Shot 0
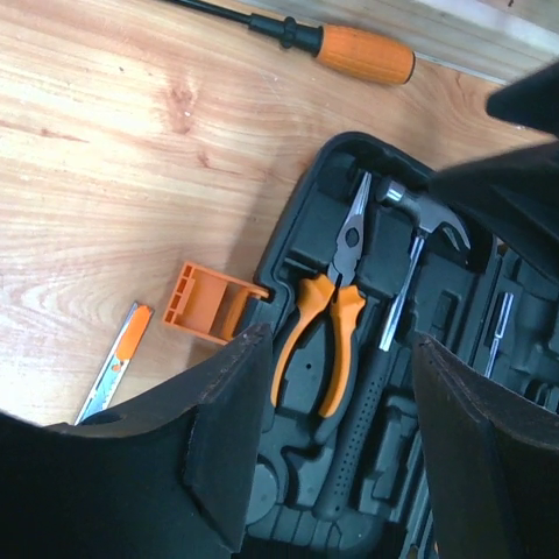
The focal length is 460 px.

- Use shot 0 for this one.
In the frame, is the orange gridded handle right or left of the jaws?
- Right.
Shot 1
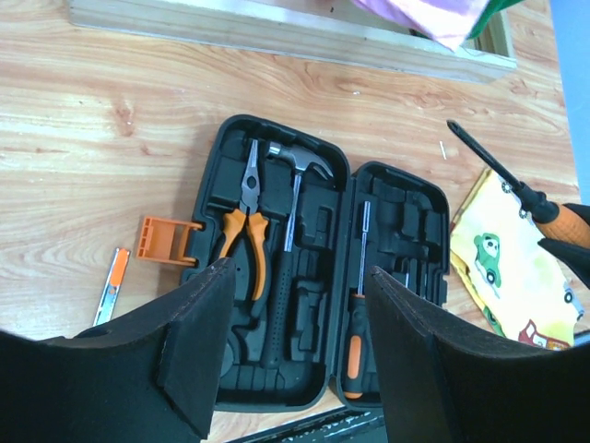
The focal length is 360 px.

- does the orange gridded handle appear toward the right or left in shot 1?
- Right.
